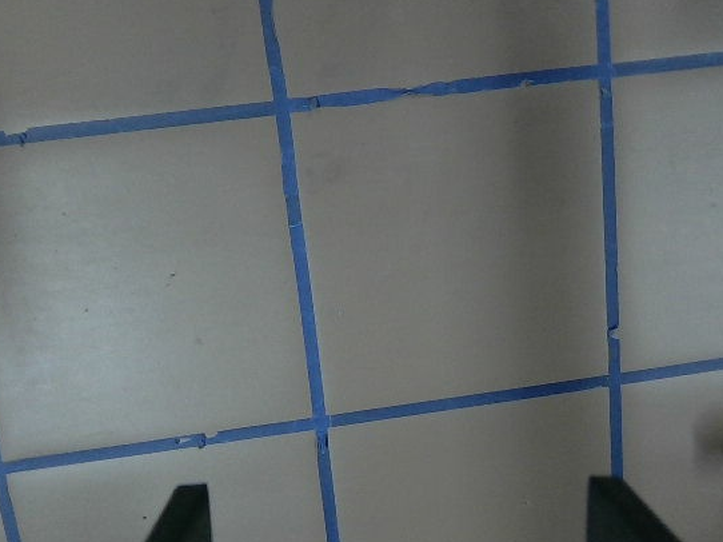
How far does the camera sit from the point at 496,8? [cm] Digits only.
=> 44.4
From where this photo was taken, how far away is the point at 88,95? [cm] Digits only.
=> 42.4
Please report the distance between the lens and the point at 639,390. [cm] Digits only.
=> 51.1
